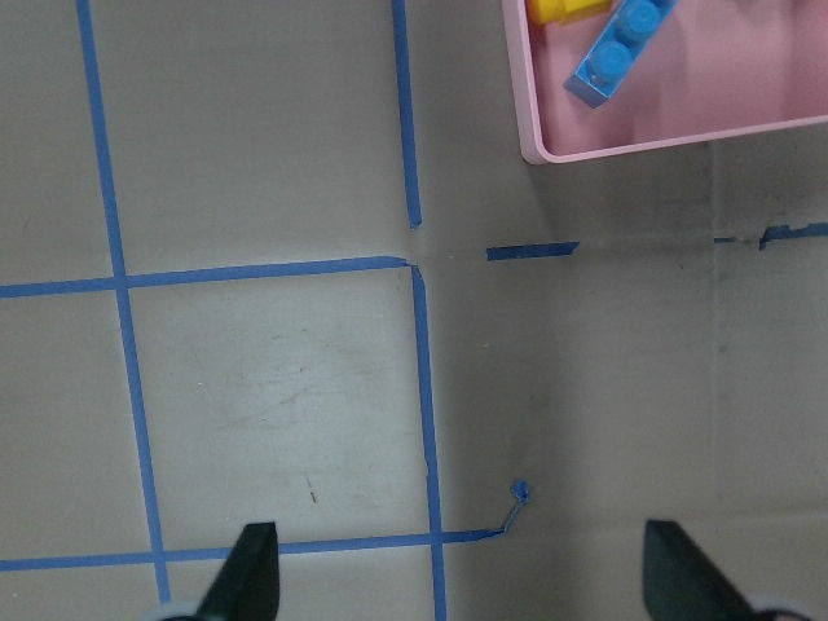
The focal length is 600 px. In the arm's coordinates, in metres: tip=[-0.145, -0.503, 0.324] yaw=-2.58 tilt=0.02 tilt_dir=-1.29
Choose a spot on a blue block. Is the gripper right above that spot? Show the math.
Blue block: pixel (619, 52)
Where the gripper would land: (433, 344)
Offset right in the picture ≈ 0.127 m
Offset up in the picture ≈ 0.205 m
Picture right, in the arm's axes = (cos(yaw), sin(yaw)) = (cos(-2.58), sin(-2.58)) = (-0.846, -0.533)
Picture up, in the arm's axes = (-sin(yaw), cos(yaw)) = (0.533, -0.846)
Move = offset right × picture right + offset up × picture up = 0.127 × (-0.846, -0.533) + 0.205 × (0.533, -0.846) = (0.002, -0.241) m
Goal = tip + move = (-0.145, -0.503) + (0.002, -0.241) = (-0.143, -0.744) m
Distance to move = √(0.002² + (-0.241)²) = 0.241 m
Lined up (within 0.02 m)? 0.241 ≥ 0.02, so no
